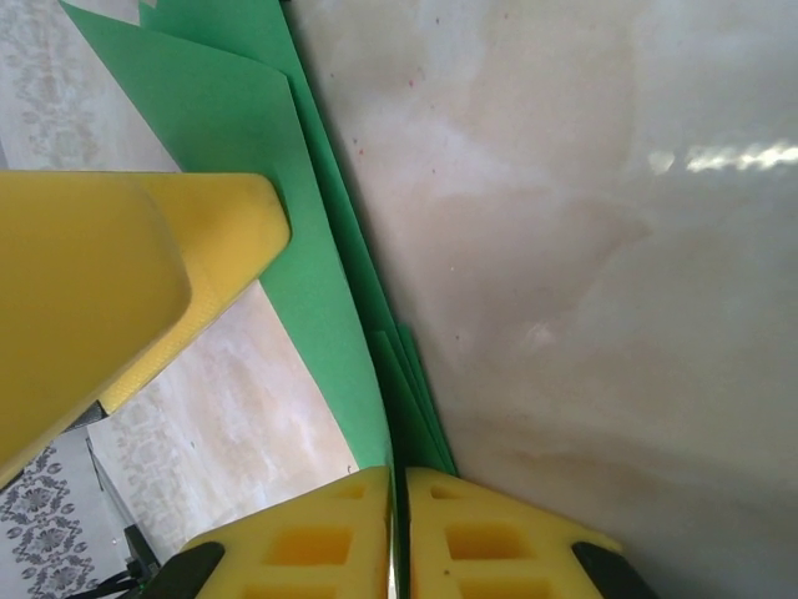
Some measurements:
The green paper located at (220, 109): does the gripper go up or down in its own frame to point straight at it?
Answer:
up
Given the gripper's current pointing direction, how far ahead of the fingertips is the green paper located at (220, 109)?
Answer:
4.0 cm
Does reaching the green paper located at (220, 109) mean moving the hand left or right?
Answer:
left
